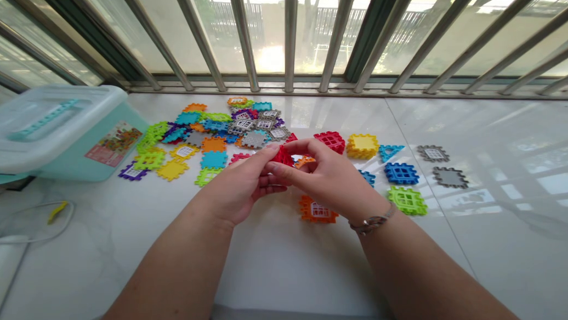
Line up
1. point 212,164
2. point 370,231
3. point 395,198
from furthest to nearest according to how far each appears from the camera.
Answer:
point 212,164 → point 395,198 → point 370,231

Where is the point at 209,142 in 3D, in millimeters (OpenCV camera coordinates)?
(-166, -52, 372)

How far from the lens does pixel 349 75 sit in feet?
1.608

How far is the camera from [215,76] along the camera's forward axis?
442 millimetres

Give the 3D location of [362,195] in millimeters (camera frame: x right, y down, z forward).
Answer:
(84, 50, 185)

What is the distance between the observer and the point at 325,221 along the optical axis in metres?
0.264

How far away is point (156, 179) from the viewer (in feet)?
1.104

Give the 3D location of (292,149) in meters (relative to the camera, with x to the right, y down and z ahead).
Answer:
(0.013, -0.021, 0.253)

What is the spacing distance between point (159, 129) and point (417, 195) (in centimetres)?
55.9

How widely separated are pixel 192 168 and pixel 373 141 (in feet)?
1.237

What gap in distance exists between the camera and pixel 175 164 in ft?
1.156

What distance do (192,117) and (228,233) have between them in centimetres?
35.7

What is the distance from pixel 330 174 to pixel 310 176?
0.023m

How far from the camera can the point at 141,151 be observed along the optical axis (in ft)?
1.185

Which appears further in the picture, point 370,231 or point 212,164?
point 212,164

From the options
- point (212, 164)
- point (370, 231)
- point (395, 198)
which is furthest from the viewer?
point (212, 164)

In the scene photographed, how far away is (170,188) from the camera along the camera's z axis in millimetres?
328

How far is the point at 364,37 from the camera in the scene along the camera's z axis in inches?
15.35

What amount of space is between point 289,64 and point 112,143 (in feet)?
1.461

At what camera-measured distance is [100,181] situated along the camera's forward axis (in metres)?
0.329

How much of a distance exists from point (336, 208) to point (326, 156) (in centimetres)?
7.9
